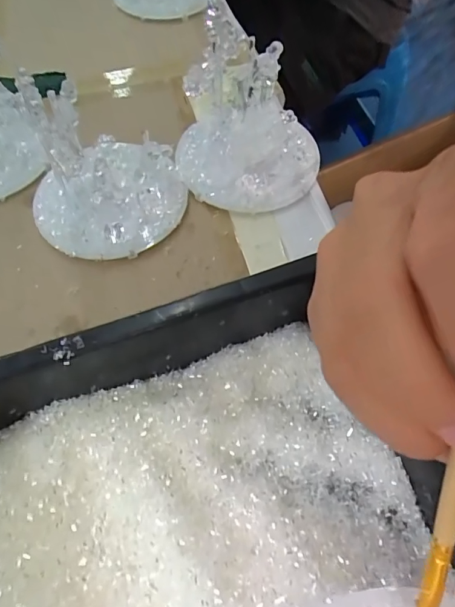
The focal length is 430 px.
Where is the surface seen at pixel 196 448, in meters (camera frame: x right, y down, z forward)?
(-0.018, 0.087, 0.257)

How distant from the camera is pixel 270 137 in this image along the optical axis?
1.295 feet

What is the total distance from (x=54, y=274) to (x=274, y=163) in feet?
0.677

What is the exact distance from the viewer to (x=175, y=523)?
9.31 inches

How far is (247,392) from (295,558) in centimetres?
9.4

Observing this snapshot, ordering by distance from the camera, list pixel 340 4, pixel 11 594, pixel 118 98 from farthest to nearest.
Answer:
pixel 340 4
pixel 118 98
pixel 11 594

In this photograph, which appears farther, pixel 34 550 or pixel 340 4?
pixel 340 4

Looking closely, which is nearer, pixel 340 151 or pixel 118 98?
pixel 118 98

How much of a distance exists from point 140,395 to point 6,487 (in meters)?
0.084

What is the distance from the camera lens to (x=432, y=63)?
0.940 metres

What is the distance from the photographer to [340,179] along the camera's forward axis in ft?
2.571

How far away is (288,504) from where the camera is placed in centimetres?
25.4

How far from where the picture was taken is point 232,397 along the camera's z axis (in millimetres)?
269

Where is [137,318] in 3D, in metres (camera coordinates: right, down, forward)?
(-0.048, 0.008, 0.226)

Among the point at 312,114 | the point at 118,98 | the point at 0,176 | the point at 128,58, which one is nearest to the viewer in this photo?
the point at 0,176

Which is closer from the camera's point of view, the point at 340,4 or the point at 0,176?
the point at 0,176

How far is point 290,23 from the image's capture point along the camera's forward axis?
74.5 centimetres

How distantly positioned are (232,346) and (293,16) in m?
0.730

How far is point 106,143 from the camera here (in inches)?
14.91

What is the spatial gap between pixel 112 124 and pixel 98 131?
0.078ft

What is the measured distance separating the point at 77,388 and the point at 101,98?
1.133ft

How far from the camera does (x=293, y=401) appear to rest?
28.3 centimetres

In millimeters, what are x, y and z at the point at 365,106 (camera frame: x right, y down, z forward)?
(318, -453, 983)
